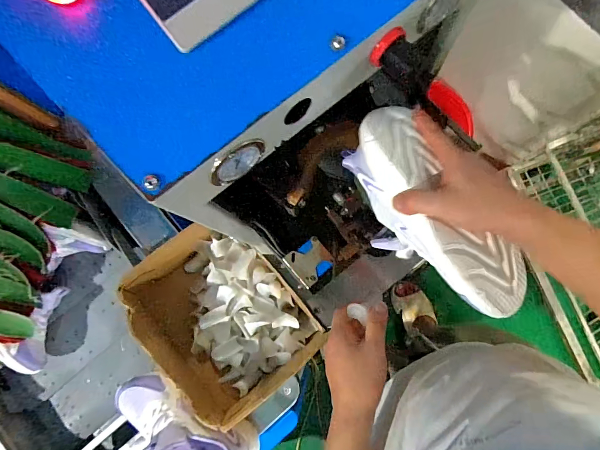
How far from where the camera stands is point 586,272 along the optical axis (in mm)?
331

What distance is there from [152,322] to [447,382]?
51.9 cm

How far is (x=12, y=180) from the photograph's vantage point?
0.697m

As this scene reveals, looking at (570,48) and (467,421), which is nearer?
(467,421)

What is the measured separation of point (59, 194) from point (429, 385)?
2.512 ft

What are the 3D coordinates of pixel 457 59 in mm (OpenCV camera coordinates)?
(481, -504, 1060)

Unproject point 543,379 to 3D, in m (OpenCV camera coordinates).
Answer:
(0.256, 0.162, 0.358)

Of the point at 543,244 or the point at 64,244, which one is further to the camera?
the point at 64,244

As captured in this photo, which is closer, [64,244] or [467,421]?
[467,421]

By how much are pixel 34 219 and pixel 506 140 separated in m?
1.306

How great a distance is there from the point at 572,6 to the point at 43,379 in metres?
1.379

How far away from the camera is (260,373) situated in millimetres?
682

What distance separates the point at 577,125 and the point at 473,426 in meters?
0.890

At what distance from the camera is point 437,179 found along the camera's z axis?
15.67 inches

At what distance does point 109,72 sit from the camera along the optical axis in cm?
25.7

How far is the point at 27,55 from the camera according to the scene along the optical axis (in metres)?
0.239

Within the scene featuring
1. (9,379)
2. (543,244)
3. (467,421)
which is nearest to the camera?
(467,421)

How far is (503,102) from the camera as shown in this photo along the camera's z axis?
3.435 feet

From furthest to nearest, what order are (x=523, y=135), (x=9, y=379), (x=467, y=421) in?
1. (x=523, y=135)
2. (x=9, y=379)
3. (x=467, y=421)

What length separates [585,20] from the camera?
711mm

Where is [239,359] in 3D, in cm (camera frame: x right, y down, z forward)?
(-11.1, 25.2, 67.0)

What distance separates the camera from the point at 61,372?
0.809 m
